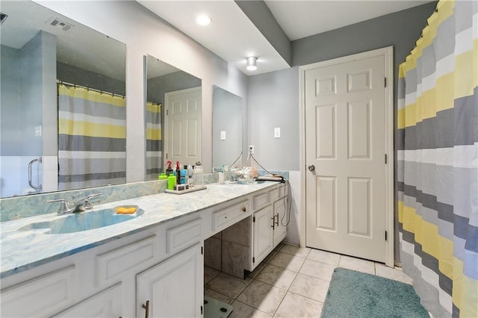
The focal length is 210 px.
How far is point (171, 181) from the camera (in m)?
1.643
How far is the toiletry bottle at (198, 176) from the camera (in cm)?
188.3
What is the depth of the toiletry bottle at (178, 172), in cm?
169.4
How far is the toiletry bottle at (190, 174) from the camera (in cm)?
176.8
